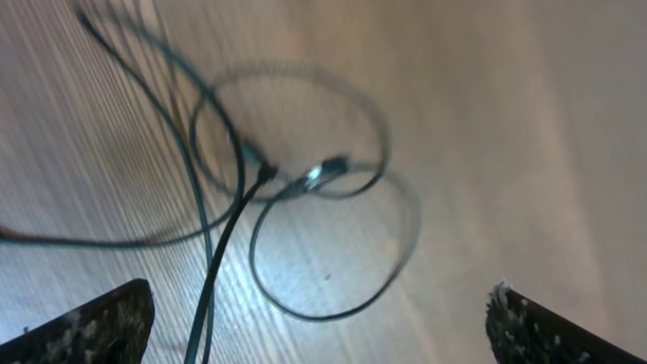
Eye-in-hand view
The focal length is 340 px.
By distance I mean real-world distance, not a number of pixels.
- the point at (492, 183) ↔ the point at (398, 337) distance: 181 millimeters
- viewer distance to the point at (192, 294): 257 millimeters
- the point at (492, 183) or the point at (363, 276) farther away: the point at (492, 183)
